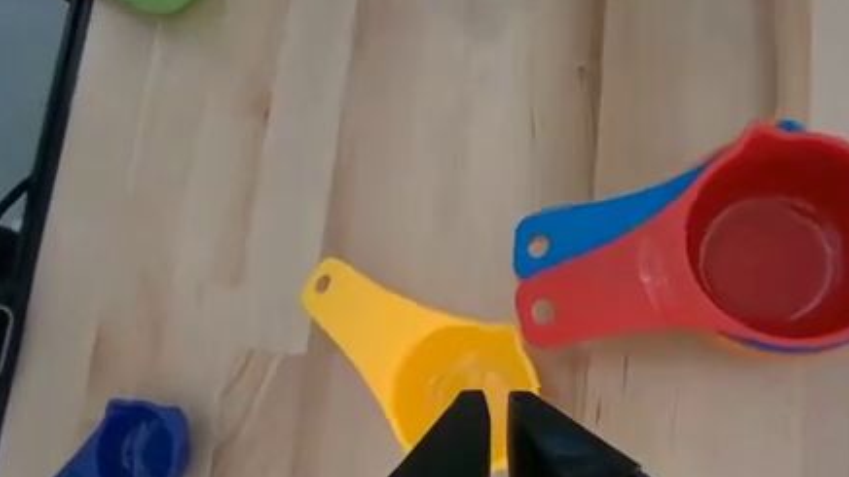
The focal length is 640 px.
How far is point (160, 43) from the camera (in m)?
0.394
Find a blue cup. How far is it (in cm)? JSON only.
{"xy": [608, 228], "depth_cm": 23.9}
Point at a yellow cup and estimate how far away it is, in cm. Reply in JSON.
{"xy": [452, 374], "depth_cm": 29.6}
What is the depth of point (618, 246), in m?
0.233
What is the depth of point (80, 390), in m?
0.363
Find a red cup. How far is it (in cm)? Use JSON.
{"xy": [793, 246], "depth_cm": 26.0}
